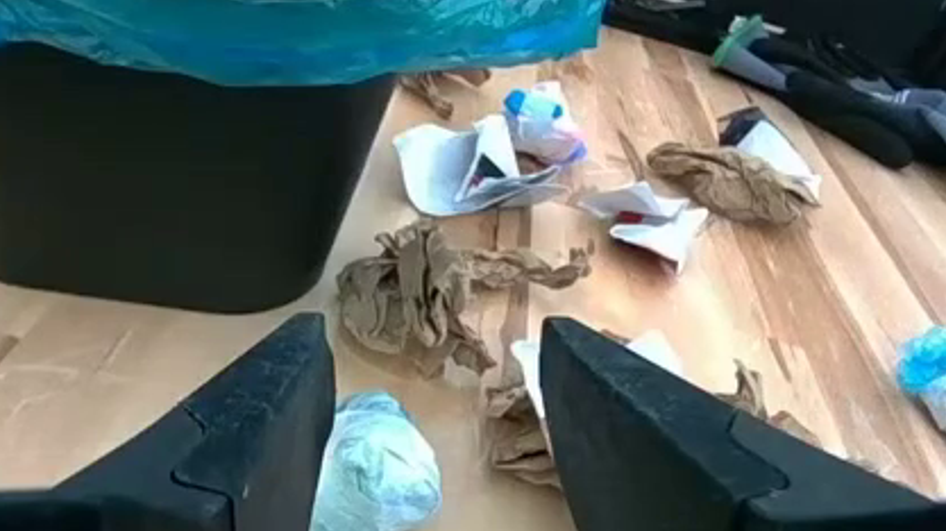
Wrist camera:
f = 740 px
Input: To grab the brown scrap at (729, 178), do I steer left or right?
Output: Right
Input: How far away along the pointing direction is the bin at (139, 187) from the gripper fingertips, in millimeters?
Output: 125 millimeters
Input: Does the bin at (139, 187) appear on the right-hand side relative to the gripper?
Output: No
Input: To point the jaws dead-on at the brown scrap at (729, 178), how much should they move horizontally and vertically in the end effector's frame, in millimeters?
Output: 193 millimeters to the right, 63 millimeters down
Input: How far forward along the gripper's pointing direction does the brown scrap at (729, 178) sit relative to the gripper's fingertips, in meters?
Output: 0.312 meters
